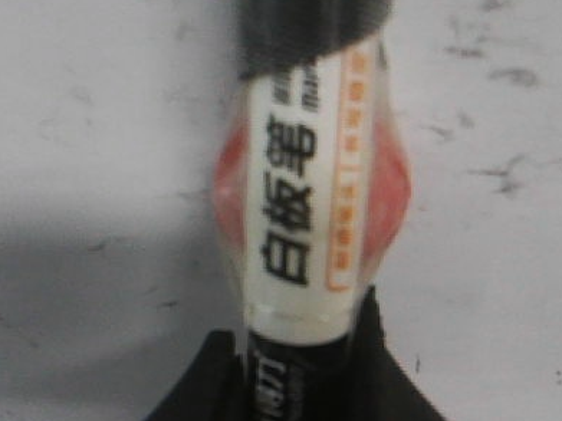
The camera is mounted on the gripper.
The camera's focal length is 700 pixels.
- The point at x=387, y=374 and the point at x=46, y=253: which of them is farther from the lens?
= point at x=46, y=253
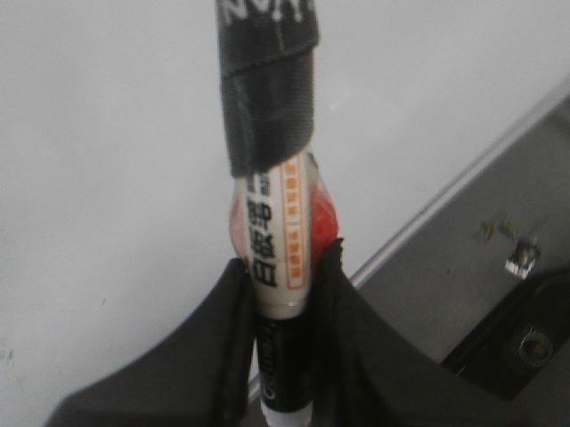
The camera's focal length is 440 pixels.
- The point at x=325, y=378 and the point at x=199, y=23: which of them is farther from the lens?
= point at x=199, y=23
